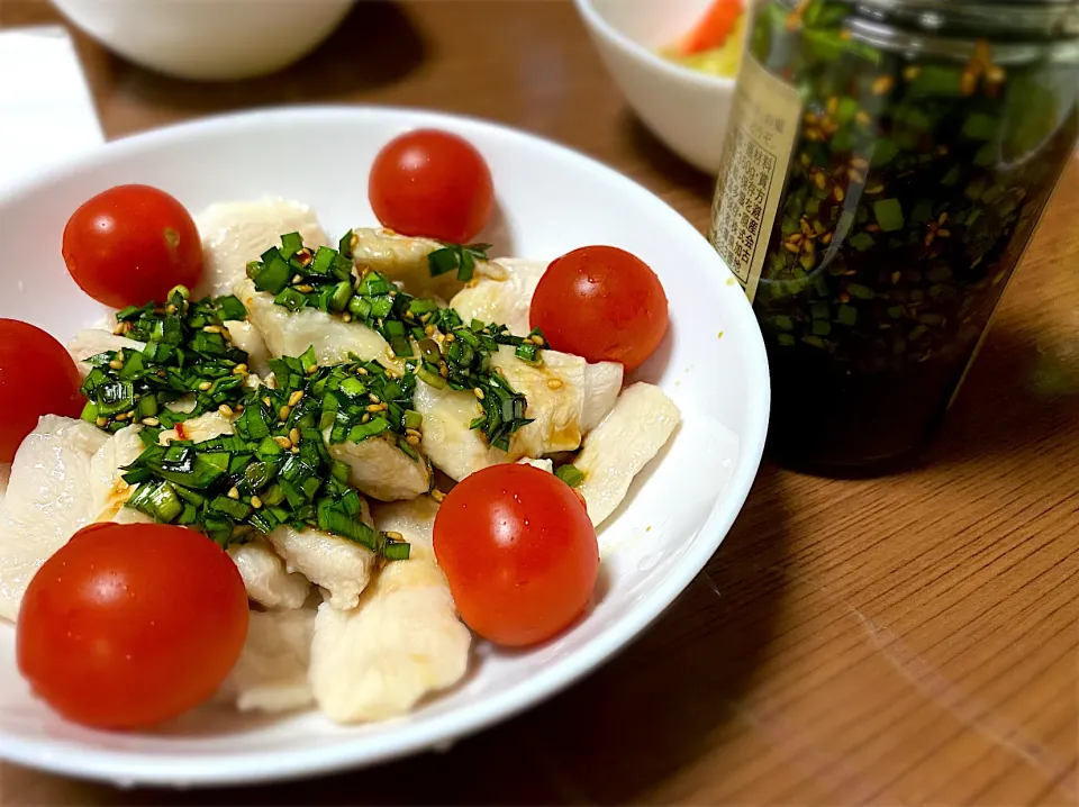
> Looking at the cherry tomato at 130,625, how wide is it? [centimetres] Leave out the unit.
3
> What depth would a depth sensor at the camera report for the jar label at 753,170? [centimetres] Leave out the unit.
22
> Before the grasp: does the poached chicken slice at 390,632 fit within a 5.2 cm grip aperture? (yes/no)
yes
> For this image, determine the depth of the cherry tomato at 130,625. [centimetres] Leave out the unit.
18
